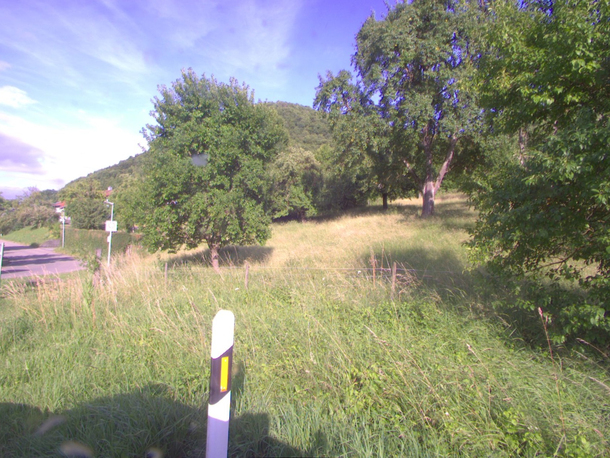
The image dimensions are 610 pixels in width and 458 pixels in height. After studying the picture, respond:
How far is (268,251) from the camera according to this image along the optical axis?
928 inches

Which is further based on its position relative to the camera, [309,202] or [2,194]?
[309,202]

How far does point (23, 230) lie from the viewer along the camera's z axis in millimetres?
63777

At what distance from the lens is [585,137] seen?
140 inches

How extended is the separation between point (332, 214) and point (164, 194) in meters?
29.7

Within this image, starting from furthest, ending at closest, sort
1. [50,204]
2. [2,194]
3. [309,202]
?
[50,204] > [309,202] > [2,194]

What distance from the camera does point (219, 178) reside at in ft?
44.1

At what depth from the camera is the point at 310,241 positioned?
26.3 meters

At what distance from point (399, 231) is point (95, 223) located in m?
39.5

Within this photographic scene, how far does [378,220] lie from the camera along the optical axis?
28.8 meters

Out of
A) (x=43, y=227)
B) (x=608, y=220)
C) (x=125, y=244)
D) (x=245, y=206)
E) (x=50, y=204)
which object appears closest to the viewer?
(x=608, y=220)

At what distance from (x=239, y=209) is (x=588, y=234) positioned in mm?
11465

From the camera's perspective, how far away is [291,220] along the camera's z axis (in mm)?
43305

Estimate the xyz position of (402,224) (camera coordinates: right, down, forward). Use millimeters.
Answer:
(6314, -261, 24576)

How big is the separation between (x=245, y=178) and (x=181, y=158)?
9.06 ft

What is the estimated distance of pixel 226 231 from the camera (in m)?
13.2

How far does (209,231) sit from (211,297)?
8.16 meters

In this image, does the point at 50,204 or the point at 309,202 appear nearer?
the point at 309,202

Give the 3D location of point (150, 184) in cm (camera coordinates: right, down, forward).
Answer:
(-658, -180, 1566)

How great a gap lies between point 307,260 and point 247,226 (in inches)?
164

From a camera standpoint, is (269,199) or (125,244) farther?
(125,244)

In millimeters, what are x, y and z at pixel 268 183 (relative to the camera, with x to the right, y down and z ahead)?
(-1386, -1682, 14332)

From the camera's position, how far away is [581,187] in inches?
158
